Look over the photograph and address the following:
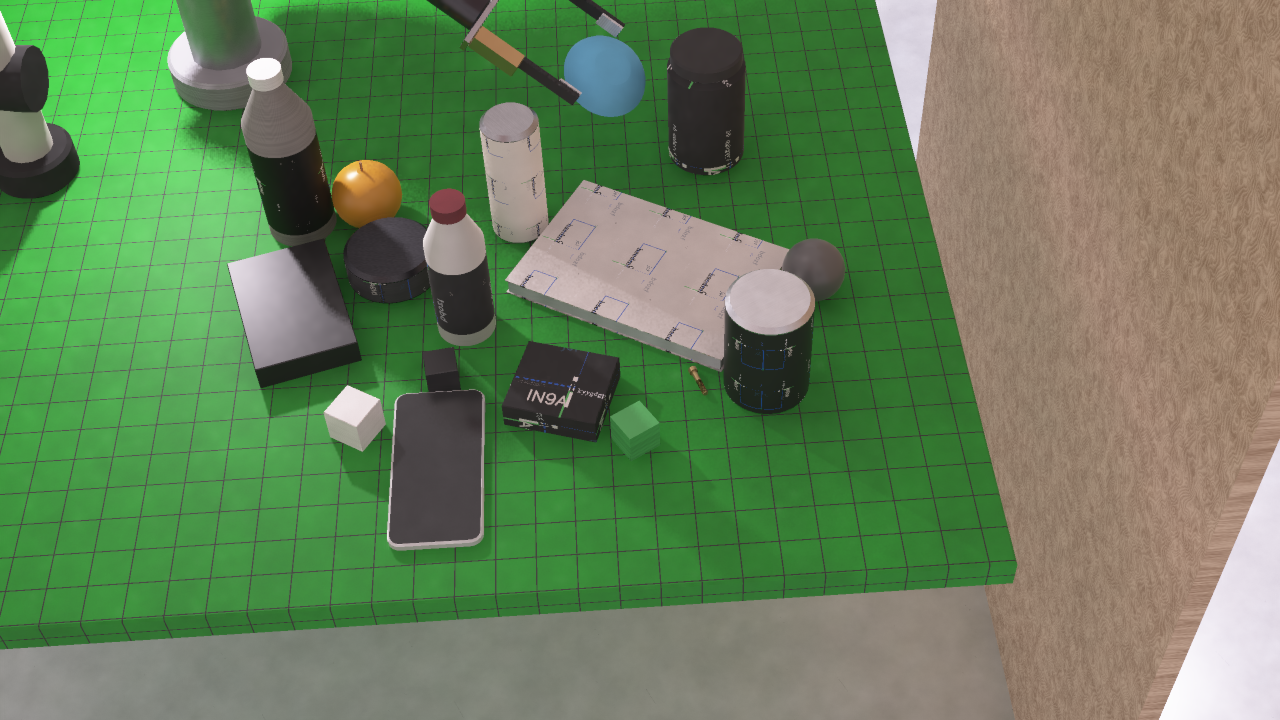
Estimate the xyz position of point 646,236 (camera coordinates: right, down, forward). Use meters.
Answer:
(0.006, -0.115, 1.519)

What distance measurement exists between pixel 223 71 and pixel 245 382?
39.8cm

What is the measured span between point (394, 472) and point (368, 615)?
127 mm

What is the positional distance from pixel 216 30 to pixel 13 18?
31.5 centimetres

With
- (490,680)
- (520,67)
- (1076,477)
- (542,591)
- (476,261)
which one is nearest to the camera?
(542,591)

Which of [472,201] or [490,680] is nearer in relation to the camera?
[472,201]

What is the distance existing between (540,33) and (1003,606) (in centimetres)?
87.8

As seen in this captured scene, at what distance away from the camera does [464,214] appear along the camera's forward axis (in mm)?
1363

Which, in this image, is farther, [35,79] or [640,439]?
[35,79]

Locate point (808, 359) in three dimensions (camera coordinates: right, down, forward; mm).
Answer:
(141, 0, 1367)

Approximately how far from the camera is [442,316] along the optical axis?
143.6 cm

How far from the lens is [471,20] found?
1.50m

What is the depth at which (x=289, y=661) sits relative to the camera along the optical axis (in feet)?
6.67

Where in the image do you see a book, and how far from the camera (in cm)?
[640,271], 148.9 cm

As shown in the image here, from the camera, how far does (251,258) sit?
1502mm

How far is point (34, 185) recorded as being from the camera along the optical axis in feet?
5.20

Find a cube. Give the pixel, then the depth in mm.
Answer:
(635, 430), 1350 mm

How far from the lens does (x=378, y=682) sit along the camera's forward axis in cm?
201.1

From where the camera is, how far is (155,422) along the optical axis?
55.50 inches
